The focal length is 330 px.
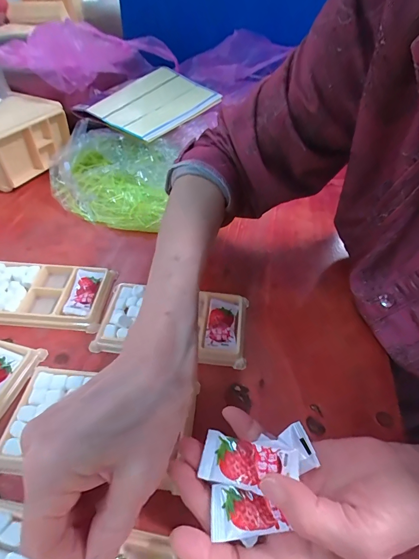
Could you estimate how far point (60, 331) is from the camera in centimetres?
30.8

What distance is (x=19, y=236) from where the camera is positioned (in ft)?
1.325

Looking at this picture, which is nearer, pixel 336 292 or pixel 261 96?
pixel 261 96

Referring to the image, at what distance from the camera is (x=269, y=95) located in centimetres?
26.3

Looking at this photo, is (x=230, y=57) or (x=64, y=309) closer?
(x=64, y=309)

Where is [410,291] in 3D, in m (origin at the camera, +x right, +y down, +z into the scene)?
(0.170, 0.010, 0.278)

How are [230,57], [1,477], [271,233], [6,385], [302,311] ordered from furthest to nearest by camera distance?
[230,57] > [271,233] > [302,311] > [6,385] > [1,477]

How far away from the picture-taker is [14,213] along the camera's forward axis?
17.24 inches

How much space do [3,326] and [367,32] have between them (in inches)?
14.52

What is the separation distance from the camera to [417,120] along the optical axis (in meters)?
0.219

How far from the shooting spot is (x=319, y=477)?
0.197 metres

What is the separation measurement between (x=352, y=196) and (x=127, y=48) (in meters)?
0.517

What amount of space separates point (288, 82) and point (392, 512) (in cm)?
28.1

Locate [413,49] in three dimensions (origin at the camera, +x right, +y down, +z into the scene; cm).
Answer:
(11.7, -13.2, 18.9)

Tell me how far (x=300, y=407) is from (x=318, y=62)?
0.836 feet

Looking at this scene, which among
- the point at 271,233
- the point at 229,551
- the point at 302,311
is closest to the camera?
the point at 229,551

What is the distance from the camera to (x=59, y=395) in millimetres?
254

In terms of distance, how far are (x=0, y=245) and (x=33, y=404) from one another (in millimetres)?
222

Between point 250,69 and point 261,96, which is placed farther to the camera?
point 250,69

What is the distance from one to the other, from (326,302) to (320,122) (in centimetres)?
17.4

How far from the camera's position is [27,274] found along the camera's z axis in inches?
13.32

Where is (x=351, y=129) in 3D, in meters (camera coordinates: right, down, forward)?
(0.111, -0.117, 0.258)

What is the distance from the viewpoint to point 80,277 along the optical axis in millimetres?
337
